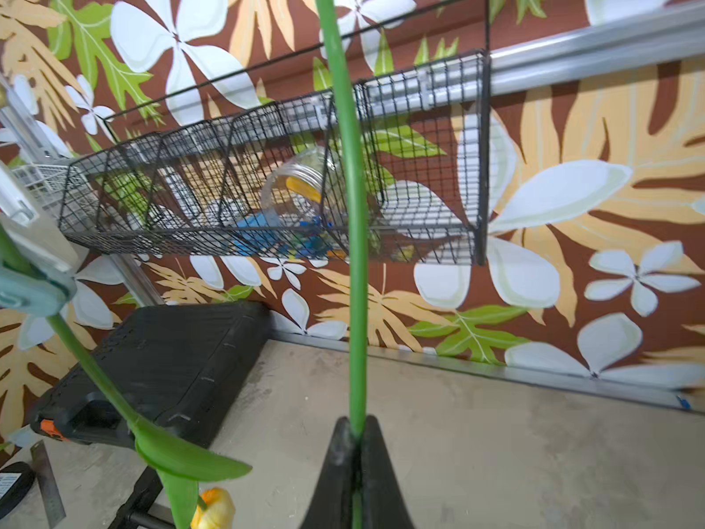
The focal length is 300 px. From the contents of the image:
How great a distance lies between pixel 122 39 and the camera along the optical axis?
1.330 feet

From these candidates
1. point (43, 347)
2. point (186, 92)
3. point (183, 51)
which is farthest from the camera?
point (43, 347)

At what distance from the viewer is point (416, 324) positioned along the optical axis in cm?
50.6

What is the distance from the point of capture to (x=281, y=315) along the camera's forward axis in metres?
0.645

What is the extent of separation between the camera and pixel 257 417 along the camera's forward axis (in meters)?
0.495

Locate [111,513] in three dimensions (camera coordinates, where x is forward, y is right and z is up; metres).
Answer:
(0.428, -0.346, -0.333)

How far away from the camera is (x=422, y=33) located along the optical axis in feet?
0.924

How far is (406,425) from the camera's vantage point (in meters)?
0.424

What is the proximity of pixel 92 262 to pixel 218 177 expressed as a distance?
1.548 feet

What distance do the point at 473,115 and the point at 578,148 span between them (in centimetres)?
10.4

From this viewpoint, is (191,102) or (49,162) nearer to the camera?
(191,102)

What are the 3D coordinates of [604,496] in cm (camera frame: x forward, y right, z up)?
(31.4, 26.7, -23.0)

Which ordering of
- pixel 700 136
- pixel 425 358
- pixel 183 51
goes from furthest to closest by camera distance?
pixel 425 358
pixel 183 51
pixel 700 136

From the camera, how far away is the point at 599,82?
10.07 inches

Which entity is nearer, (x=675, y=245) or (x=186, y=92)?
(x=675, y=245)

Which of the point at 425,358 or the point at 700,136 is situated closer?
the point at 700,136

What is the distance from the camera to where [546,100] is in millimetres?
276

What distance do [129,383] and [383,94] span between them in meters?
0.588

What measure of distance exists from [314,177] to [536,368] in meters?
0.432

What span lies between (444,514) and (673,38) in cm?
45.4

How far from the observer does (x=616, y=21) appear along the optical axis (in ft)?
0.758

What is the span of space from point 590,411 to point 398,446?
0.823ft

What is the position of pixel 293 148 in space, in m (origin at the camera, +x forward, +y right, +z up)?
(0.400, -0.080, 0.146)
